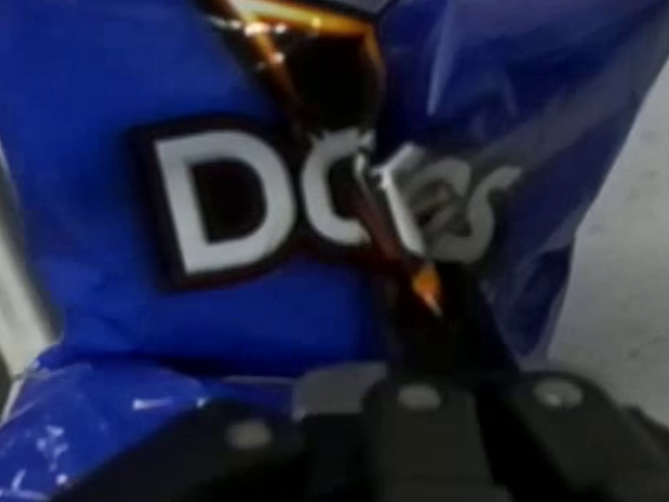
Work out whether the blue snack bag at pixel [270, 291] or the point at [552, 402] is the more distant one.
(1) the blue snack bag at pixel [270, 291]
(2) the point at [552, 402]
1
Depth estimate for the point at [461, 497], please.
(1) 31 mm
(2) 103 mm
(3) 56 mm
2
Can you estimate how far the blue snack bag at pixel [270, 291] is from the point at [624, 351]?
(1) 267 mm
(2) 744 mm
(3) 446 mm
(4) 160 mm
4
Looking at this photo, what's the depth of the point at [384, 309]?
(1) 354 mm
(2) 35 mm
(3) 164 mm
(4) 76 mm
3
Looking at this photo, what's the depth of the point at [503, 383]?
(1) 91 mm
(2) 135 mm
2
